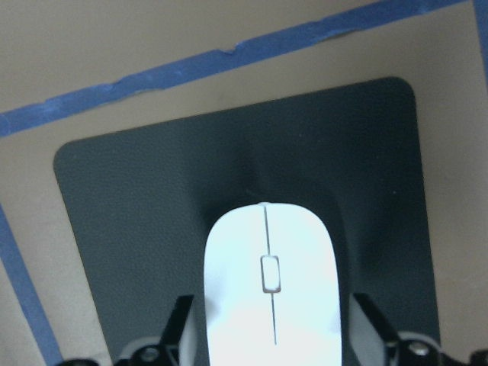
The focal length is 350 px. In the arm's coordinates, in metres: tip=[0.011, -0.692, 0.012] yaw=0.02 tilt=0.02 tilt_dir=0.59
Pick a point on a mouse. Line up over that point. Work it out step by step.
Mouse: at (271, 297)
Where the gripper would land: (271, 310)
Offset right in the image ≈ -0.001 m
Offset up in the image ≈ 0.009 m
Image right, in the arm's axes = (cos(yaw), sin(yaw)) = (cos(0.02), sin(0.02)) = (1.000, 0.020)
Image up, in the arm's axes = (-sin(yaw), cos(yaw)) = (-0.020, 1.000)
Move = offset right × image right + offset up × image up = -0.001 × (1.000, 0.020) + 0.009 × (-0.020, 1.000) = (-0.001, 0.009) m
Target = tip + move = (0.011, -0.692) + (-0.001, 0.009) = (0.010, -0.683) m
Distance to move = √((-0.001)² + 0.009²) = 0.009 m
Lined up to begin with (within 0.02 m)? 0.009 < 0.02, so yes
